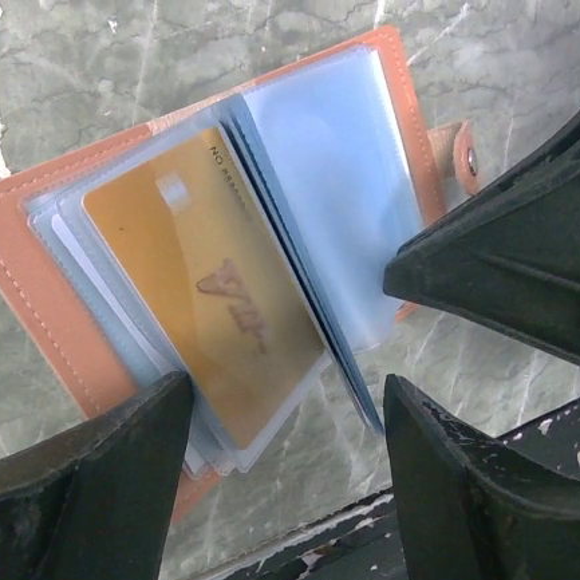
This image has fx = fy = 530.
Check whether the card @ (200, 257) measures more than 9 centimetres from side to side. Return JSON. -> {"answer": false}
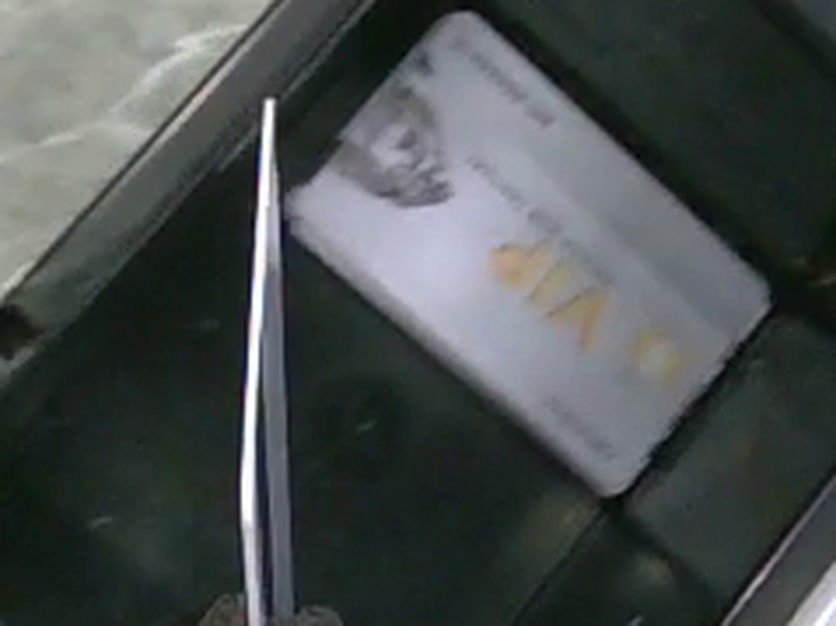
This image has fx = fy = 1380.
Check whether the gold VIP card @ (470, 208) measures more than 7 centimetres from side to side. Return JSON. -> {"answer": false}
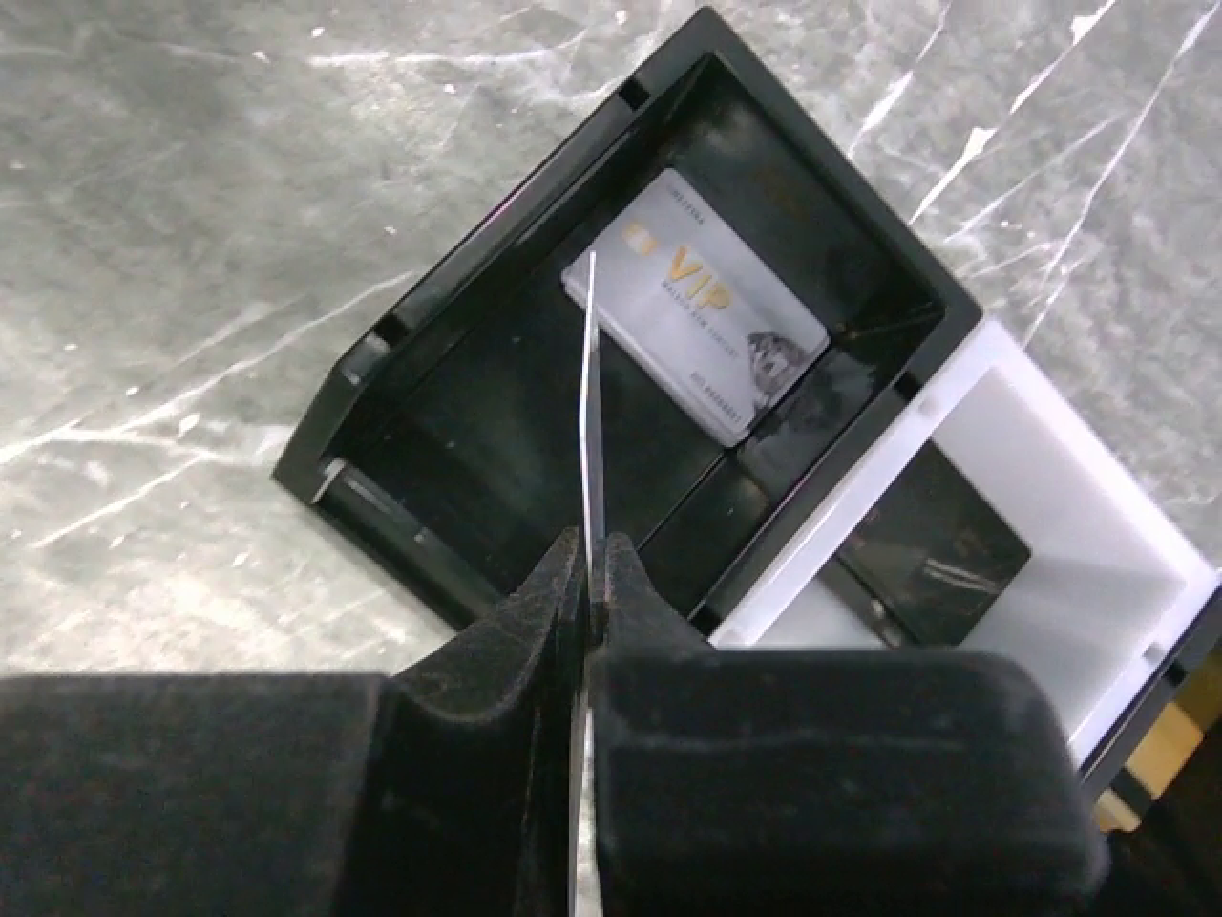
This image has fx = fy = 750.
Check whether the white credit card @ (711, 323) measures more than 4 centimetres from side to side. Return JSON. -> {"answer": true}
